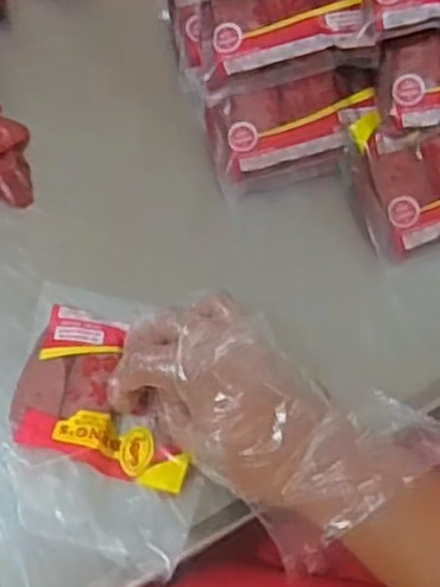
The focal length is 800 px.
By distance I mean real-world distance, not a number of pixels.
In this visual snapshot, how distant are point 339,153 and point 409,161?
0.054 metres

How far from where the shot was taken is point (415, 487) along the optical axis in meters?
0.450

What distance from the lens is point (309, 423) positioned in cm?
48.2

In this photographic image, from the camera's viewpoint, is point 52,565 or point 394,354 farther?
point 394,354

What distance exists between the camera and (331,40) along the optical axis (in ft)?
1.870

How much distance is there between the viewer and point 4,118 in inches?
24.36

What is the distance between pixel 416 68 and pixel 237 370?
256mm

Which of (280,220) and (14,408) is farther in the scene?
(280,220)

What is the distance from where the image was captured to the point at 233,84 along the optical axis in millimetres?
587

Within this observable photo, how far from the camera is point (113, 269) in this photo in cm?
59.4

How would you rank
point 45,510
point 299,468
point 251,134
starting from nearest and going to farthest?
point 299,468 → point 45,510 → point 251,134

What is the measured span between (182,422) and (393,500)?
0.136 meters

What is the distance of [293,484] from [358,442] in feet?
0.148

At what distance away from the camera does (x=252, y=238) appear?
61.7 cm

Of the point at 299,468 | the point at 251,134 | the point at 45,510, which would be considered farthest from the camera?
the point at 251,134

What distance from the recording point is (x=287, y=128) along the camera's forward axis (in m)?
0.585

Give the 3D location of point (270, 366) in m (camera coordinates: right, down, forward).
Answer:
(0.031, 0.045, 0.498)

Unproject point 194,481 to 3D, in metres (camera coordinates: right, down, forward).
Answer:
(-0.017, 0.121, 0.525)

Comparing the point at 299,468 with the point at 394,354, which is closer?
the point at 299,468

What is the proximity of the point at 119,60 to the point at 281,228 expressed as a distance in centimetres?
20.2

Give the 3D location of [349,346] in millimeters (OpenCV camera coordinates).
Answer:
(93, 38, 585)

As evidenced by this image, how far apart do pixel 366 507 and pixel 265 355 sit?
10.8 cm

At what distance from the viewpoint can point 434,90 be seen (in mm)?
559
